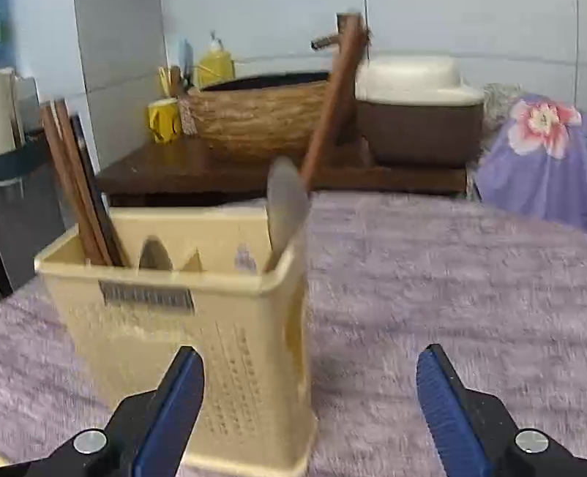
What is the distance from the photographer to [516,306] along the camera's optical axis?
1.239 feet

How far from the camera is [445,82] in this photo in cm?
68.2

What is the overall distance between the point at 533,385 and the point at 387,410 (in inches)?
4.50

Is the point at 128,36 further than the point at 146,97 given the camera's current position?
No

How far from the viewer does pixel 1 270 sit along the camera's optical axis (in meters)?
0.858

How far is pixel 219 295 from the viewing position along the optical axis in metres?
0.188

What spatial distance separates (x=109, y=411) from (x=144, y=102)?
0.996 metres

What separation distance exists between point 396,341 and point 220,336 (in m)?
0.206

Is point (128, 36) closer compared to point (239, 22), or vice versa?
point (128, 36)

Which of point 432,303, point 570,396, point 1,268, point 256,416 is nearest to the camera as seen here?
point 256,416

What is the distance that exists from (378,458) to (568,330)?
210 mm

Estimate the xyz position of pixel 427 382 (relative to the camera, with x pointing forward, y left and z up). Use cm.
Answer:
(10.6, -3.3, -3.6)

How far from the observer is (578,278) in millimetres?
396

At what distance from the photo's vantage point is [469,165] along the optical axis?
29.65 inches

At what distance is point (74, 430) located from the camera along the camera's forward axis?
0.295m

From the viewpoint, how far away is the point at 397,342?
1.185 feet

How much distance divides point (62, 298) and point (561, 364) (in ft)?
1.162

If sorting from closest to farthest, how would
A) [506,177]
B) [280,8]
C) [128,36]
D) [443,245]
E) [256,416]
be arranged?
[256,416]
[443,245]
[506,177]
[128,36]
[280,8]

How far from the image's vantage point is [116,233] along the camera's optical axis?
0.271 metres

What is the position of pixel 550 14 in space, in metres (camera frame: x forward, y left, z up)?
(0.941, -0.670, 0.595)

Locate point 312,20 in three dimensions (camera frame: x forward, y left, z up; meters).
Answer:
(1.097, -0.048, 0.579)

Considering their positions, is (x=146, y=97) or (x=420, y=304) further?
(x=146, y=97)

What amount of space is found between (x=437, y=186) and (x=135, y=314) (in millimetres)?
645
